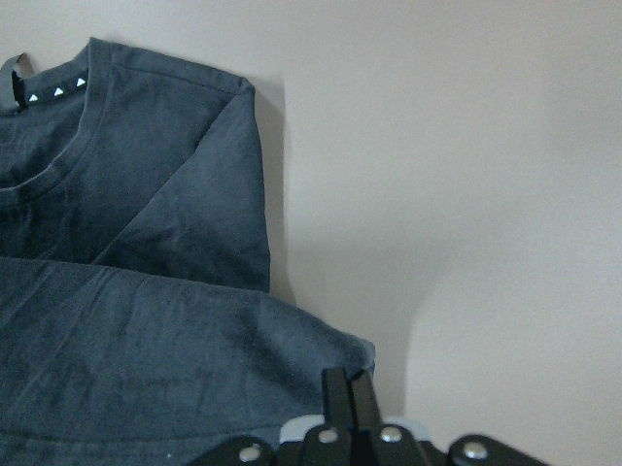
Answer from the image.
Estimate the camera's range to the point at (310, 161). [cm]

33.4

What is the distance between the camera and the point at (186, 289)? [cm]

26.9

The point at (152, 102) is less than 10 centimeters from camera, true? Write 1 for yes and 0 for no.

0

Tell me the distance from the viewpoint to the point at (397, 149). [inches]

12.6

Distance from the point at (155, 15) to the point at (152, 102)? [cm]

8.4

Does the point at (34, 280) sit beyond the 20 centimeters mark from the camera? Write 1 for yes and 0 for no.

1

